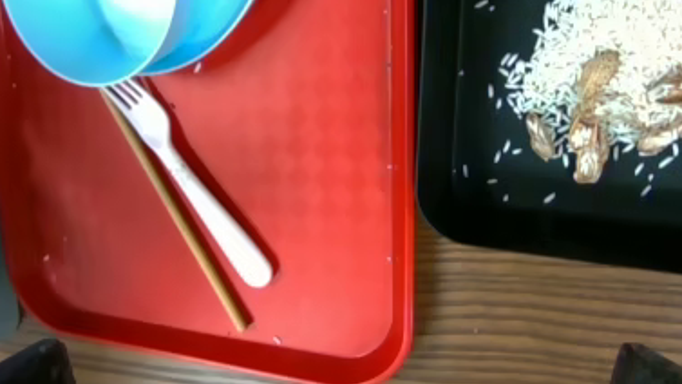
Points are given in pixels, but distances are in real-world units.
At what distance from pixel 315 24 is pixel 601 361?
23.3cm

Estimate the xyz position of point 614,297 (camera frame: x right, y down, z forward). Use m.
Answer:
(0.138, 0.053, 0.300)

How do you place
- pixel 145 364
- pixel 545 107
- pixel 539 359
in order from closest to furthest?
pixel 545 107 < pixel 539 359 < pixel 145 364

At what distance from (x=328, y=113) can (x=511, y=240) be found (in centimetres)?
11.7

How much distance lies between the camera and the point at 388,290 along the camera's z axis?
34.2cm

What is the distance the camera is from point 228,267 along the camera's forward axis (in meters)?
0.376

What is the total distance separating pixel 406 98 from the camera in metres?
0.290

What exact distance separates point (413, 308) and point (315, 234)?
0.232 ft

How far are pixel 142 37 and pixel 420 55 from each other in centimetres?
17.1

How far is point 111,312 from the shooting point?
1.392 ft

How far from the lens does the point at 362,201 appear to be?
0.331 meters

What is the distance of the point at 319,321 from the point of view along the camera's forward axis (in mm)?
364

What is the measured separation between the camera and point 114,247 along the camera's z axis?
40.6 cm

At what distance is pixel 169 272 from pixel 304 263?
0.333 feet

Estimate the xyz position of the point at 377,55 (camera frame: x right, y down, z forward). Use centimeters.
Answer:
(1.9, -7.2, 30.5)

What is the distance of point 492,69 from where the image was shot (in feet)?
0.938

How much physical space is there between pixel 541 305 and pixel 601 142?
0.093 m

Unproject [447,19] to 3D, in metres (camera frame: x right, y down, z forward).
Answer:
(0.052, -0.084, 0.279)

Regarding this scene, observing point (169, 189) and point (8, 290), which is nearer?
point (169, 189)

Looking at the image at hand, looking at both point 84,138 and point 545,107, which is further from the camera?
point 84,138

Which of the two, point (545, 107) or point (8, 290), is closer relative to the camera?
point (545, 107)

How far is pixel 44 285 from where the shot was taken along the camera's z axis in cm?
43.7

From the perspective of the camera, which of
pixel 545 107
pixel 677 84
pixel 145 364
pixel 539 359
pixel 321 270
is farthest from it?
pixel 145 364
